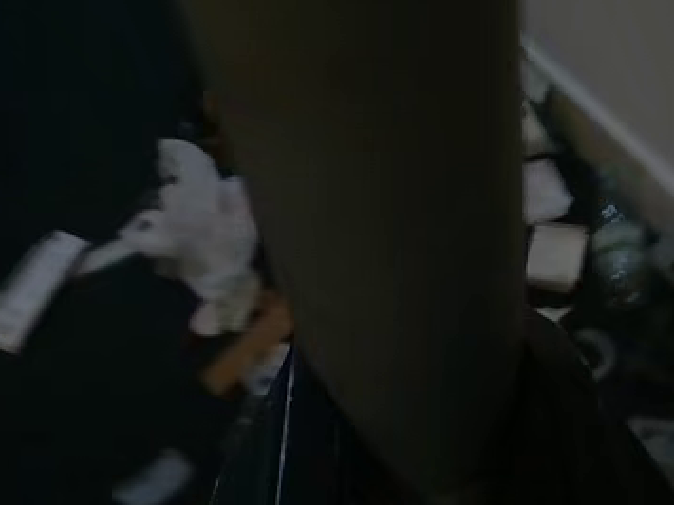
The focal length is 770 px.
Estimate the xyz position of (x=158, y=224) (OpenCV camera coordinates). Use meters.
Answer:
(-0.194, -0.031, 0.850)

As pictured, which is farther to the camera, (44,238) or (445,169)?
(44,238)

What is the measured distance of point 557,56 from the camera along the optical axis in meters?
0.814

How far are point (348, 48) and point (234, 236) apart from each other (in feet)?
2.446

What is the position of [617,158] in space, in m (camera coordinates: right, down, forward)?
(0.278, -0.093, 0.755)

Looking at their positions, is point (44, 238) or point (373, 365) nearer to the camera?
point (373, 365)

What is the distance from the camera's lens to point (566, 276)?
0.714 metres

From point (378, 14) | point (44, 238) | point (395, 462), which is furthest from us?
point (44, 238)

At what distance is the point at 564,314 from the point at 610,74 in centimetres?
23.8

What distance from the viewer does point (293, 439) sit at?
7.0cm

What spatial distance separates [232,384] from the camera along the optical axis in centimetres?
74.5

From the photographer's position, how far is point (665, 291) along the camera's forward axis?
67.3 centimetres

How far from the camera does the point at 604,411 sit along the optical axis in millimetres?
75

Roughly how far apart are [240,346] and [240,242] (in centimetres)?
10.7

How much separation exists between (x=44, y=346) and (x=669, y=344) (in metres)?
0.610

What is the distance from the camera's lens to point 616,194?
2.504 feet

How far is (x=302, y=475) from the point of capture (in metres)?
0.068

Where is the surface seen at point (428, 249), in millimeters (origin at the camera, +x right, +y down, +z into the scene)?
(7, 0, 60)

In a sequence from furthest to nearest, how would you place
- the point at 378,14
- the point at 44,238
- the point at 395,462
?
1. the point at 44,238
2. the point at 395,462
3. the point at 378,14

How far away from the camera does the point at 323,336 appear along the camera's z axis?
0.229 ft

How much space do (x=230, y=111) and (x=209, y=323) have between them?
0.739 meters

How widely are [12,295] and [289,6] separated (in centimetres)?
88.9

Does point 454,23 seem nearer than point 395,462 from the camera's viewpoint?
Yes
